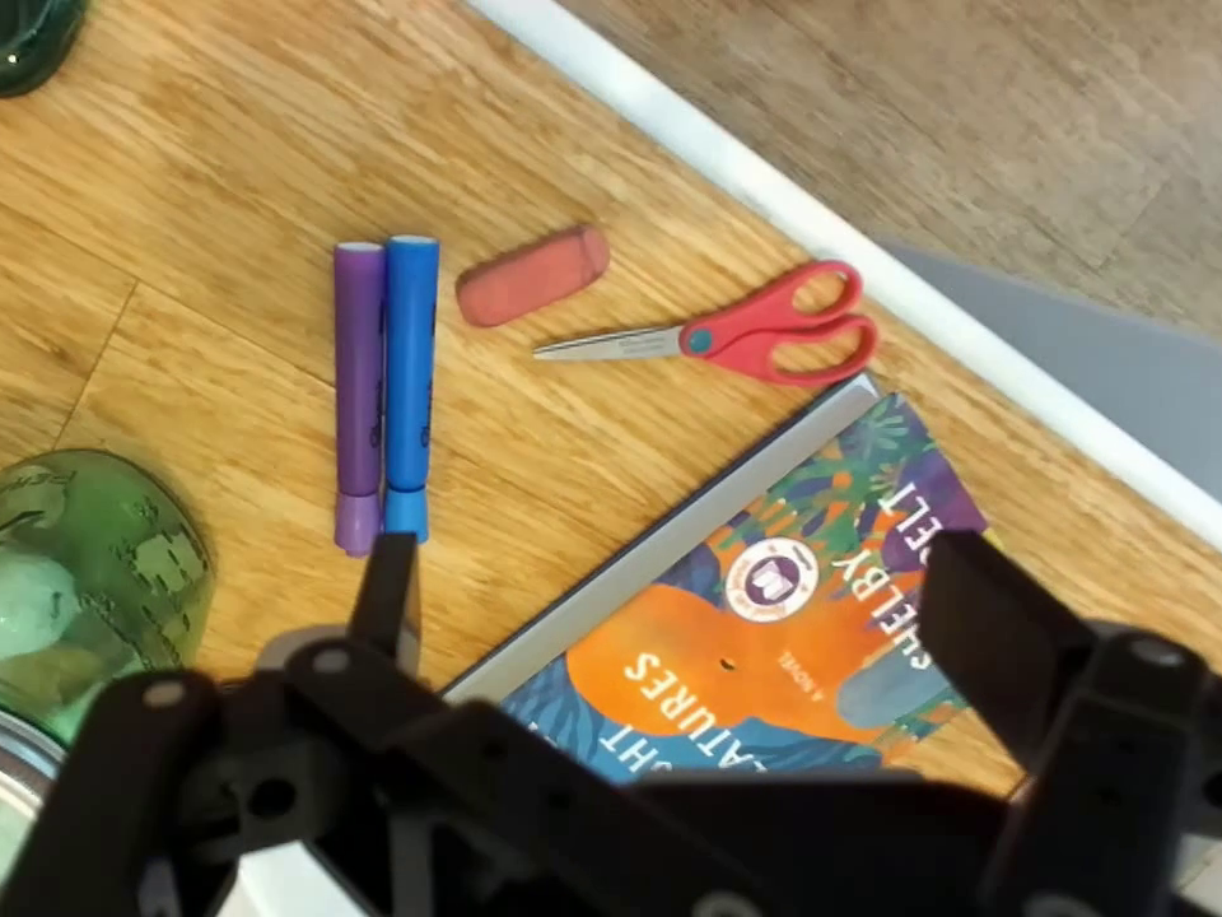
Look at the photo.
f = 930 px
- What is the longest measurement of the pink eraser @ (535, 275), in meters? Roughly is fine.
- Maybe 0.06 m.
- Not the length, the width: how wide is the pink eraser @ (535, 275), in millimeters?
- About 22 mm.
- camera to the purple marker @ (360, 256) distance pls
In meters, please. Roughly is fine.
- It's 0.32 m away.
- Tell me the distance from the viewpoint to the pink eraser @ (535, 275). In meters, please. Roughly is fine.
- 0.33 m, roughly.
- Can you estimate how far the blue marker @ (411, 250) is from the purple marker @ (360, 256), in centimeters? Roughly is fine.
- Close to 2 cm.
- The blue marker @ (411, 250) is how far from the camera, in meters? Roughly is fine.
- Estimated at 0.32 m.
